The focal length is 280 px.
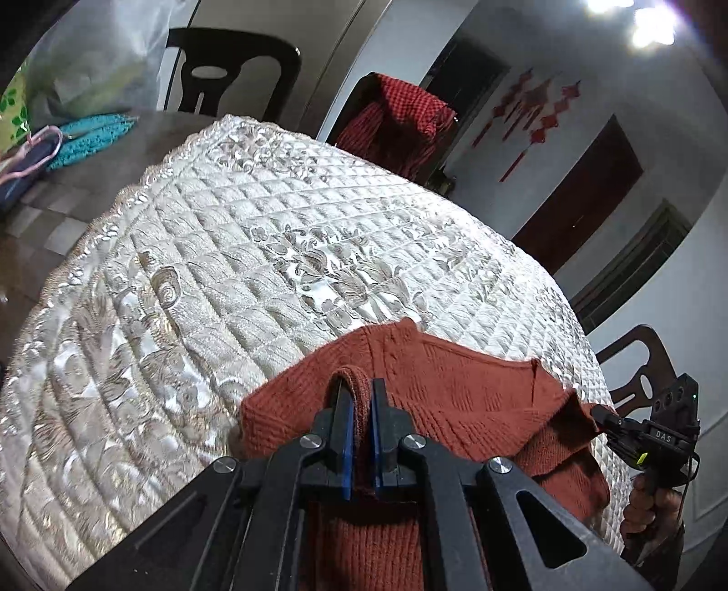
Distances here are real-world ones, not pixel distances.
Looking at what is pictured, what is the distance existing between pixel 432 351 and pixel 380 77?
0.95m

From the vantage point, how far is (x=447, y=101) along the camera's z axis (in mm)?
2528

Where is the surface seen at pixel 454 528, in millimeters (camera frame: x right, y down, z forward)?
(21, 49, 47)

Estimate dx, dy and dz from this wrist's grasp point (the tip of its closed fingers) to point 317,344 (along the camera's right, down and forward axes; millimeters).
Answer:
(-27, -13, 51)

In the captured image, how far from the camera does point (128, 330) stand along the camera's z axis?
122 mm

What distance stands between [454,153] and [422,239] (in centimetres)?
342.5

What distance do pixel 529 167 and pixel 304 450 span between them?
2.79 m

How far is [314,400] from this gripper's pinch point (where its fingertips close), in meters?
0.02

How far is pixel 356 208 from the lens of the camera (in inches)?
12.72

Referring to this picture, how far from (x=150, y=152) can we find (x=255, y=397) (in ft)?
1.07

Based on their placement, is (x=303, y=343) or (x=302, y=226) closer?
(x=303, y=343)

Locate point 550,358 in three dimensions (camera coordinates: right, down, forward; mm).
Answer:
(274, 67, 331)

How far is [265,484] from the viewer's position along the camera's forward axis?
6.0 centimetres

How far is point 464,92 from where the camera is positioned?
241.5 centimetres

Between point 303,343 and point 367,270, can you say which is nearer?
point 303,343

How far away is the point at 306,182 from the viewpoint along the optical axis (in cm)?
31.3

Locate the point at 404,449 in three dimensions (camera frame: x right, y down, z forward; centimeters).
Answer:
(1.4, 4.2, 7.7)

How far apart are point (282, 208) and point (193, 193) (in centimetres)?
9.2

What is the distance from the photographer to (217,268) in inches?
7.08

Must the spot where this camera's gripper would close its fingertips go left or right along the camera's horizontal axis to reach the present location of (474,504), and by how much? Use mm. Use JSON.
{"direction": "right", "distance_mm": 34}

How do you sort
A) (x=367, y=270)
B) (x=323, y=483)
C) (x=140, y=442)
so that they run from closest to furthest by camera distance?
1. (x=323, y=483)
2. (x=140, y=442)
3. (x=367, y=270)

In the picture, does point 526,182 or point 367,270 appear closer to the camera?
point 367,270

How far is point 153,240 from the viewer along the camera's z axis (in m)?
0.17

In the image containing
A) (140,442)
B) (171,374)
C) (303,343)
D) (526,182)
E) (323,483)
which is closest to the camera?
(323,483)

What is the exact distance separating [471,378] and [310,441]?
171 millimetres

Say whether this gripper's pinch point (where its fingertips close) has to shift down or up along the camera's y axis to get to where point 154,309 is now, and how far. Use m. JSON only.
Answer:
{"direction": "up", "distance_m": 0.036}

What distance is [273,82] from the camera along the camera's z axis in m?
0.44
